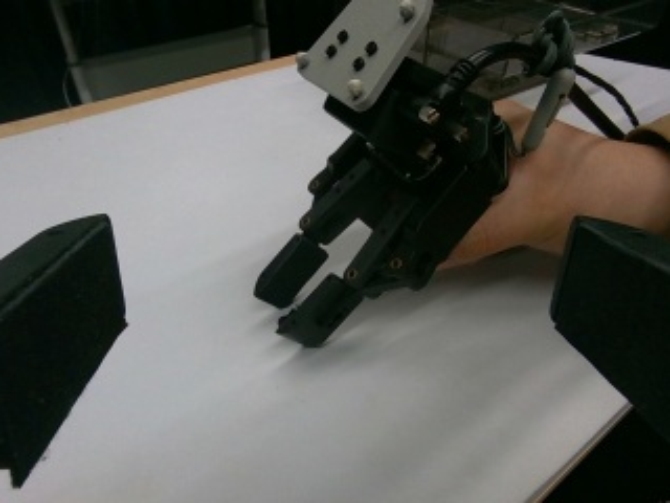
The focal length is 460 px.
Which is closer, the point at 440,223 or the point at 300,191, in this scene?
the point at 440,223

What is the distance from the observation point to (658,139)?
0.782ft

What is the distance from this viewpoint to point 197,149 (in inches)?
16.36

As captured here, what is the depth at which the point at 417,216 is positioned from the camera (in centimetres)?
19.6

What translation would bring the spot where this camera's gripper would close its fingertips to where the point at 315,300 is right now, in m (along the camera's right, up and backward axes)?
(-0.012, -0.021, -0.105)

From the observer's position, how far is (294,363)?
230 millimetres

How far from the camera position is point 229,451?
7.64 inches

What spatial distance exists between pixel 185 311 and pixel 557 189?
0.207 meters

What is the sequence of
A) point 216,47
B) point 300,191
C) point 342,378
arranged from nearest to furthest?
point 342,378
point 300,191
point 216,47

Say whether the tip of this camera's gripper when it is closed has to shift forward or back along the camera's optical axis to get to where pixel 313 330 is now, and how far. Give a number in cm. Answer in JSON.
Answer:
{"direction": "forward", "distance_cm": 10.8}

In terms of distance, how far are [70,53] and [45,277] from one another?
1.899m

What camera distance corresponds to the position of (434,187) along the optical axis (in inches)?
7.80

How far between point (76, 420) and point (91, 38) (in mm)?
1830

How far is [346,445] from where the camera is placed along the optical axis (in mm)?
198

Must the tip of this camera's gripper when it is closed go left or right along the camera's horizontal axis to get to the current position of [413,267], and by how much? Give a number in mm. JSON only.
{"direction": "right", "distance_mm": 31}

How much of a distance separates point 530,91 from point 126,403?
19.87 inches

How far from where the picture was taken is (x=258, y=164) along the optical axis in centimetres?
39.2

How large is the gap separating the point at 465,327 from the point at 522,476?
8.0cm

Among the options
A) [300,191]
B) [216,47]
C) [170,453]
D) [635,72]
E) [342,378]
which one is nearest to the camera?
[170,453]

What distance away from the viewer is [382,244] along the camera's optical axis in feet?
0.661

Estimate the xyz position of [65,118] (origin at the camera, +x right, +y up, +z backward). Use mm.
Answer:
(-322, 159, -520)

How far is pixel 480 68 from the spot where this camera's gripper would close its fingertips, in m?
0.117

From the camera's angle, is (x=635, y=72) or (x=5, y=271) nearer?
(x=5, y=271)

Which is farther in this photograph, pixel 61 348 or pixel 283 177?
pixel 283 177

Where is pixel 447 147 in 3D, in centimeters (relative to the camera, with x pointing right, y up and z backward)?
(4.7, 4.4, -19.5)

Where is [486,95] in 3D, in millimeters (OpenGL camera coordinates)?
(155, 161, -478)

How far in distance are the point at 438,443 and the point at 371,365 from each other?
0.048 m
